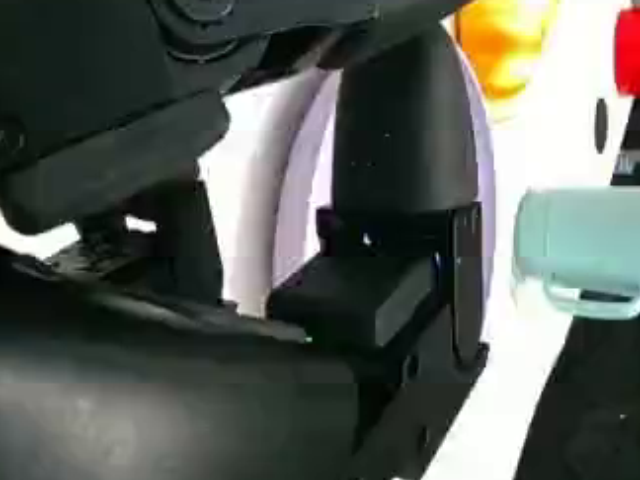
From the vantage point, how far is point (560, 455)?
89.8cm

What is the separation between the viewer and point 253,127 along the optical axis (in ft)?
0.940

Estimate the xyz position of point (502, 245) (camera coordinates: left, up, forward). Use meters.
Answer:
(-0.125, -0.004, 0.525)

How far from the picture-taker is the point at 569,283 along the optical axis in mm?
537

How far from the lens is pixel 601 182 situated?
0.763 metres

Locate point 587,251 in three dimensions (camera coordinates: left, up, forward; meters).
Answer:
(-0.182, -0.008, 0.519)

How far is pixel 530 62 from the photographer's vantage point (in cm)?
43.1

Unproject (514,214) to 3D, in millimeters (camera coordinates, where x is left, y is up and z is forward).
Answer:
(-138, 18, 545)

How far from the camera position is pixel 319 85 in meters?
0.320

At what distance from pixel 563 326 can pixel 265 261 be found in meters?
0.437

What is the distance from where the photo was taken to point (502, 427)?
54.0cm

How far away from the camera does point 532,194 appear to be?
0.555m

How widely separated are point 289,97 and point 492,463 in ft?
1.092

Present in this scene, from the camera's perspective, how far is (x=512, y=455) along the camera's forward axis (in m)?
0.561
